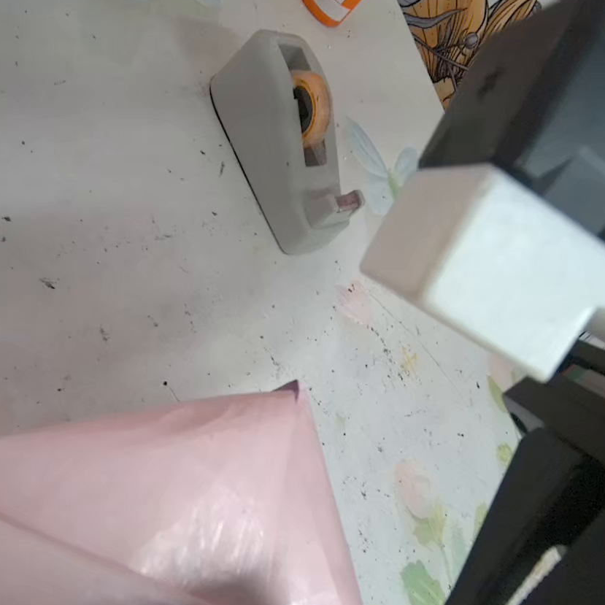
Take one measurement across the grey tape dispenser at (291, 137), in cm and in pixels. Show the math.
Actual span ≈ 6.4 cm
Opposite edges: (238, 162), (333, 119)
Span in the image = √((333 - 238)² + (162 - 119)²) = 104 px
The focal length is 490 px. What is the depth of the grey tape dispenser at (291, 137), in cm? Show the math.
Depth = focal length · actual span / span in the image = 490 · 6.4 / 104 = 30.2 cm
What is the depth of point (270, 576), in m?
0.098
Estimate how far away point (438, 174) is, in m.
0.081
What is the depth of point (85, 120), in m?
0.254
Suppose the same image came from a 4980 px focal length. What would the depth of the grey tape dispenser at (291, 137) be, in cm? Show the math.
Depth = focal length · actual span / span in the image = 4980 · 6.4 / 104 = 306.5 cm
